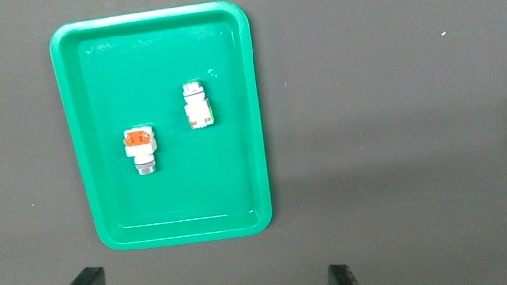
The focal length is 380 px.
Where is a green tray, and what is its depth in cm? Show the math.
Location: (82, 43)
Edges: (146, 12), (180, 243)
Size in the image = √((180 − 146)² + (243 − 12)²) = 233 px
Physical size ≈ 33.1 cm
Distance = focal length × physical size ÷ size in the image = 380 × 33.1 ÷ 233 = 54.0 cm
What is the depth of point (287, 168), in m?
0.57
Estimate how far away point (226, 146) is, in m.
0.56
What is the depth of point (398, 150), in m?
0.57
